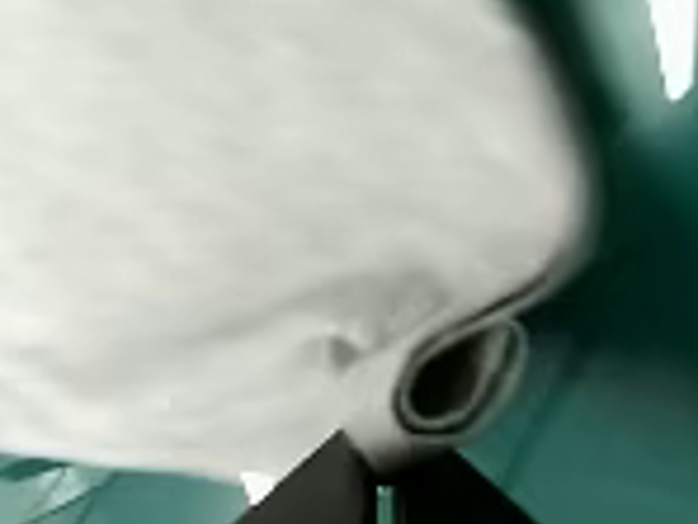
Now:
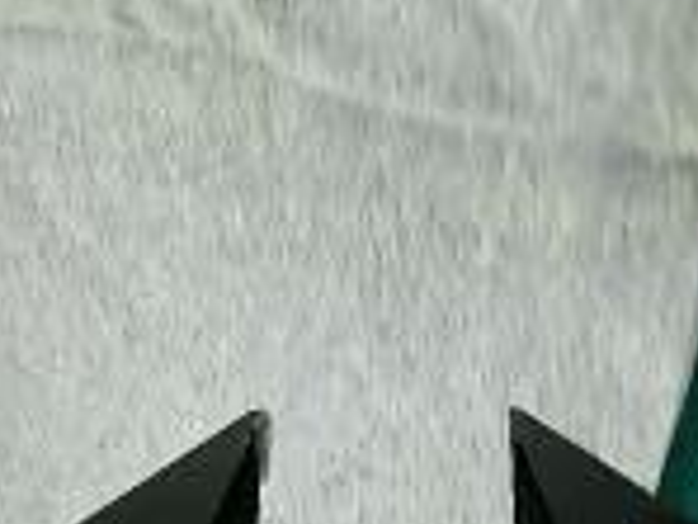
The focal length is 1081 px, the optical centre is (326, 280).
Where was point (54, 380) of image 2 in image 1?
out of view
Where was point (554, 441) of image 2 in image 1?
on the gripper
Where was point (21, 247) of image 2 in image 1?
out of view
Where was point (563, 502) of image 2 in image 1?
on the gripper
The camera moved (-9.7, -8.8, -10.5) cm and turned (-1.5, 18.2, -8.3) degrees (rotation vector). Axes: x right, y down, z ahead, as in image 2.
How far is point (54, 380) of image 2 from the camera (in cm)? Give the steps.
Match in image 1: out of view, so can't triangulate
Estimated depth: about 30.4 cm
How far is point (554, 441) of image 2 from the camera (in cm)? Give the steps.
Match in image 1: it moves with the camera, so can't triangulate
Estimated depth: about 15.8 cm
